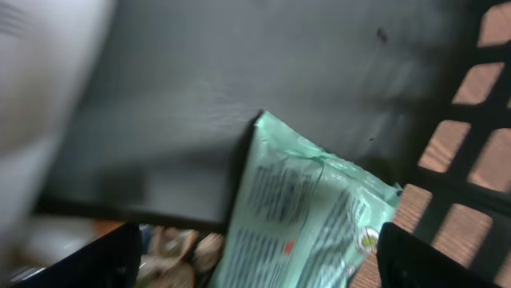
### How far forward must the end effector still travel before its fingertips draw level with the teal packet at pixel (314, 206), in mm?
24 millimeters

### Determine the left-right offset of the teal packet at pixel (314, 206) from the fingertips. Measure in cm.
right 2.7 centimeters

